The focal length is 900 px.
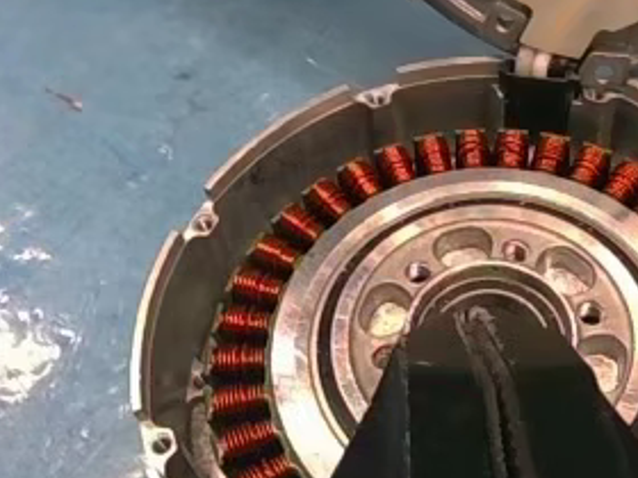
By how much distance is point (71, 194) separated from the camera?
0.19 metres

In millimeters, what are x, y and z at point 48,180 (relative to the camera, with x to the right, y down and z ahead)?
(-57, -12, 192)

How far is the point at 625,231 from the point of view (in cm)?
12.7

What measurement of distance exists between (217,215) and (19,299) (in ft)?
0.20

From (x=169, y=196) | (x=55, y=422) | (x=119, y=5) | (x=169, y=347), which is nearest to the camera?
(x=169, y=347)

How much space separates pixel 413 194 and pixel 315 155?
0.02 metres

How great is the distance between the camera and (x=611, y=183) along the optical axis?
13.4cm

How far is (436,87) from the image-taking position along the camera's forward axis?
0.473 feet

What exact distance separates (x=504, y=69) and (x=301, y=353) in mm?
55

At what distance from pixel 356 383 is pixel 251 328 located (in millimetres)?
19

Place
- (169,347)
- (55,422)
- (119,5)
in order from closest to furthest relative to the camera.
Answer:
(169,347), (55,422), (119,5)

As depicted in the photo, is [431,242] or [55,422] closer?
[431,242]

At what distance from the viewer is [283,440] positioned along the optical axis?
12.0cm

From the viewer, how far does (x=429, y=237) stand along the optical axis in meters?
0.13

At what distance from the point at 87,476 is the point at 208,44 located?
0.10m

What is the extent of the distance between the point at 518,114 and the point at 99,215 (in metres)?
0.09

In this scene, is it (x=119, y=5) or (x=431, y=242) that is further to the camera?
(x=119, y=5)

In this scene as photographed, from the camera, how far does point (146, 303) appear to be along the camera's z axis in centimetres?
12.6

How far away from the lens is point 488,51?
19.6 cm

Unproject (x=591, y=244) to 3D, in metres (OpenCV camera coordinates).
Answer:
(0.039, 0.001, 0.126)

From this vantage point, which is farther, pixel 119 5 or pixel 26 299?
pixel 119 5

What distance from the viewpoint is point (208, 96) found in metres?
0.20

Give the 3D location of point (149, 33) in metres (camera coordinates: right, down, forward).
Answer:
(-0.039, -0.048, 0.211)
